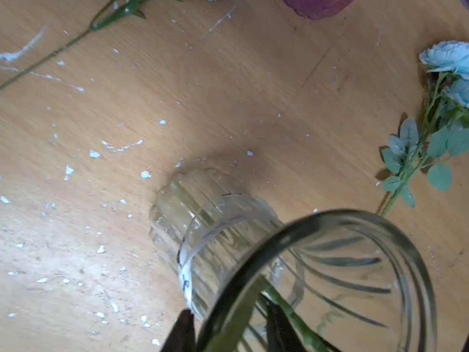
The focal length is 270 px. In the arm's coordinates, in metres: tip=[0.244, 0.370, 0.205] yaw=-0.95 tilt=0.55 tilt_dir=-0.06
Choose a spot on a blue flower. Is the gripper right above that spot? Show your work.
Blue flower: pixel (457, 56)
Going straight down, the gripper lands at: (161, 216)
Offset right in the image ≈ 0.386 m
Offset up in the image ≈ 0.180 m
Image right, in the arm's axes = (cos(yaw), sin(yaw)) = (cos(-0.95), sin(-0.95)) = (0.582, -0.813)
Image up, in the arm's axes = (-sin(yaw), cos(yaw)) = (0.813, 0.582)
Move = offset right · image right + offset up · image up = 0.386 · (0.582, -0.813) + 0.180 · (0.813, 0.582) = (0.371, -0.209) m
New position = tip + move = (0.244, 0.370) + (0.371, -0.209) = (0.615, 0.161) m
Distance to move = √(0.371² + (-0.209)²) = 0.426 m
Lined up (within 0.02 m)? 0.426 ≥ 0.02, so no
